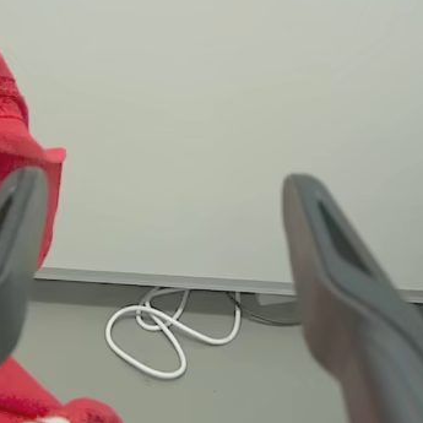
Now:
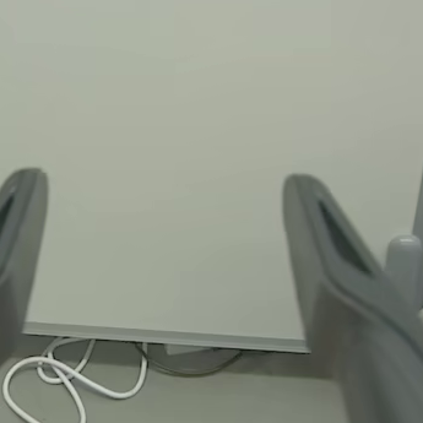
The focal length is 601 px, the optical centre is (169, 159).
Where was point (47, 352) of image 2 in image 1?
[144, 301]
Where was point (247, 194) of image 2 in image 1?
[340, 145]
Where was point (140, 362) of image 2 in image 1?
[234, 311]
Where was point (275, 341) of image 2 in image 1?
hidden
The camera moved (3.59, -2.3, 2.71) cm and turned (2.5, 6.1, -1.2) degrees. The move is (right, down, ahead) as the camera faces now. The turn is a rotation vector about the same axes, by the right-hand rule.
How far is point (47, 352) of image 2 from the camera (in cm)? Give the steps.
Match in image 1: (144, 301)
Lens distortion: small
Corrected for the turn = (144, 301) rotated by (-2.5, -6.1, 1.2) degrees = (75, 329)
Disparity in x = 75 − 47 = 28 px
Pixels from centre = 75 − 169 = -94 px
Depth = (focal length × move right − pixels from centre × move ahead) / disparity = (601 × 3.59 − (-94) × 2.71) / 28 = (2157.59 − (-254.74)) / 28 = 2412.33 / 28 = 86.2 cm
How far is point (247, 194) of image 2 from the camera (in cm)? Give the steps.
Match in image 1: (340, 145)
Lens distortion: small
Corrected for the turn = (340, 145) rotated by (-2.5, -6.1, 1.2) degrees = (273, 174)
Disparity in x = 273 − 247 = 26 px
Pixels from centre = 273 − 169 = 104 px
Depth = (focal length × move right − pixels from centre × move ahead) / disparity = (601 × 3.59 − 104 × 2.71) / 26 = (2157.59 − 281.84) / 26 = 1875.75 / 26 = 72.1 cm
